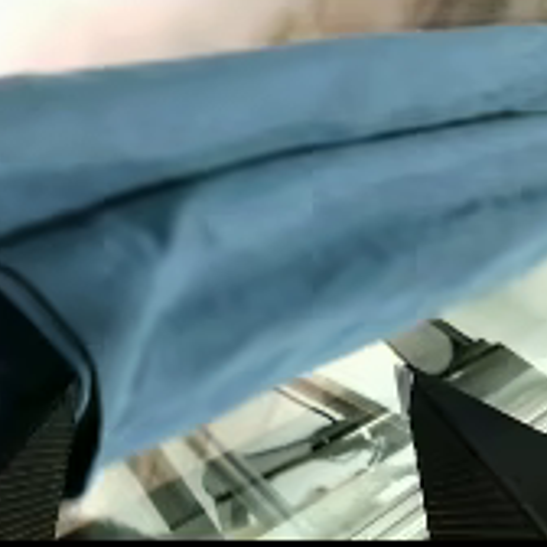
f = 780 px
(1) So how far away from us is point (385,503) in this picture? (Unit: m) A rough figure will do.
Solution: 0.62
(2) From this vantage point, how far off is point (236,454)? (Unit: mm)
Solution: 449
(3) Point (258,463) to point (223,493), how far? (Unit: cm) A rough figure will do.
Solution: 3
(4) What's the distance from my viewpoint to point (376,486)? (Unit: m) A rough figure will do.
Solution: 0.59
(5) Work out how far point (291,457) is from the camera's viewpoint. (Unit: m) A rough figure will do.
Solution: 0.50
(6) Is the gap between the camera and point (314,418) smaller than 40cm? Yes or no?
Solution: No.
